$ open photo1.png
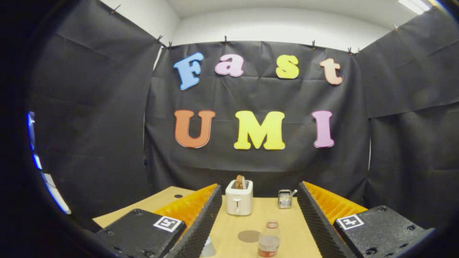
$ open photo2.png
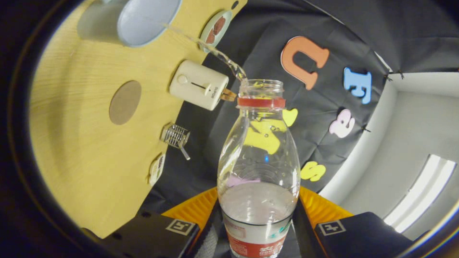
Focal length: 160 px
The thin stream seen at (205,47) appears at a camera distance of 0.490 m.
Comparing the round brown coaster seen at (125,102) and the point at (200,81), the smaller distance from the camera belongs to the round brown coaster seen at (125,102).
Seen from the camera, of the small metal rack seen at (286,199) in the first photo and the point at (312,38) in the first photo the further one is the point at (312,38) in the first photo.
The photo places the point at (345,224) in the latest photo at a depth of 0.053 m.
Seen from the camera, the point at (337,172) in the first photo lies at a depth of 0.900 m.
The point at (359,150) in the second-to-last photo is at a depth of 0.883 m.
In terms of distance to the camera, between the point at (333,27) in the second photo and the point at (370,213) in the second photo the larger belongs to the point at (333,27) in the second photo.
